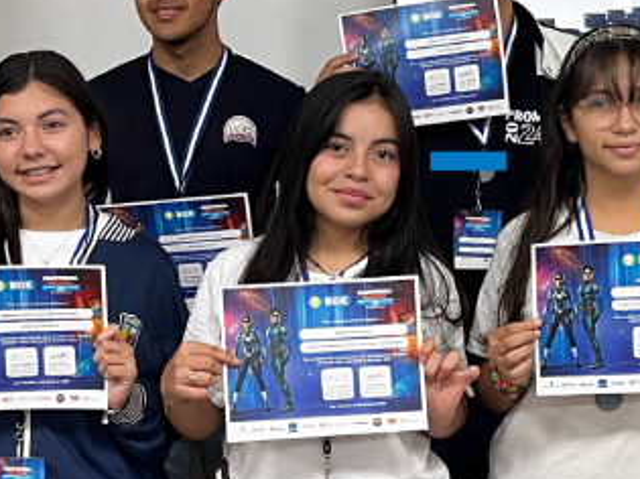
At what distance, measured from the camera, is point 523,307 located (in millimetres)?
2302

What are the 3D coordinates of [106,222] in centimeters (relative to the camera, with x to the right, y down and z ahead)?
(-44, -4, 248)

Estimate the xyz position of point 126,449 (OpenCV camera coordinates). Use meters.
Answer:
(-0.38, 0.42, 2.38)

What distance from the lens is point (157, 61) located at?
341 cm

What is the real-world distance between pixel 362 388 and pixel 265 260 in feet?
1.15

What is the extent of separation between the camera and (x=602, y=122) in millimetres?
2293

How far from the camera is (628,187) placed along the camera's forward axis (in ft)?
7.75

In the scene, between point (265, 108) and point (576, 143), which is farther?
point (265, 108)

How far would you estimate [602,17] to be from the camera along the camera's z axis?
13.1ft

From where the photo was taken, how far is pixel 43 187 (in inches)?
94.5

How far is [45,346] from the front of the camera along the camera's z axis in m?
2.27

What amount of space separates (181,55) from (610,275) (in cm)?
165

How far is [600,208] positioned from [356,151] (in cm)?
51

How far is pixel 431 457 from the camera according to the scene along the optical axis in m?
2.40

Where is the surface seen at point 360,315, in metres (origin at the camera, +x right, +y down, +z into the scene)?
(0.08, 0.14, 2.19)

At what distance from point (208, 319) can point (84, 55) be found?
2.18m

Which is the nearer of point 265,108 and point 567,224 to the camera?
point 567,224

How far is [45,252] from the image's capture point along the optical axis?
2427mm

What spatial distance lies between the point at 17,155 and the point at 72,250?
0.22 meters

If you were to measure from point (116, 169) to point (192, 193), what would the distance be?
0.22 metres
